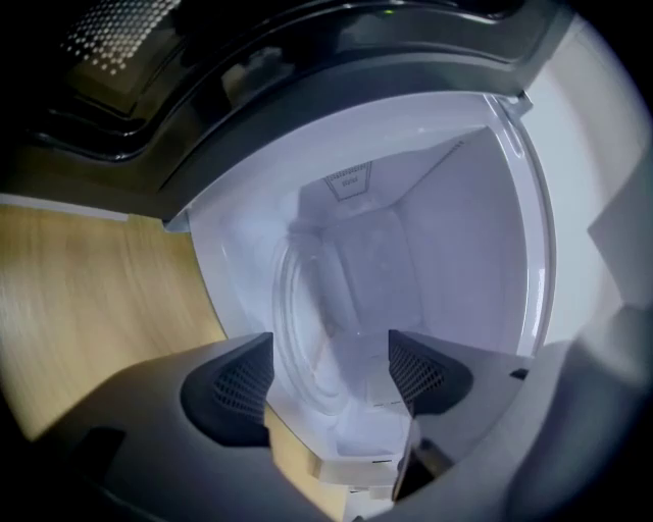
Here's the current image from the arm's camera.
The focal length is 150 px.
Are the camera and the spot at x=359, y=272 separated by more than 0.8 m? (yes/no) No
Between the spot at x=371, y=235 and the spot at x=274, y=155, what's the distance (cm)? The distance separating the spot at x=371, y=235 and the spot at x=274, y=155 is roughly 29.4 cm.
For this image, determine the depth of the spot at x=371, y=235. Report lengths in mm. The spot at x=371, y=235 is at a depth of 330 mm.
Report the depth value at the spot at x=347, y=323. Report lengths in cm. The depth of the spot at x=347, y=323 is 32.7 cm.
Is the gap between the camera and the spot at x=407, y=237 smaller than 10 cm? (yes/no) No
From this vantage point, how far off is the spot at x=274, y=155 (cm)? In this image, the depth of the spot at x=274, y=155 is roughly 6.2 cm.
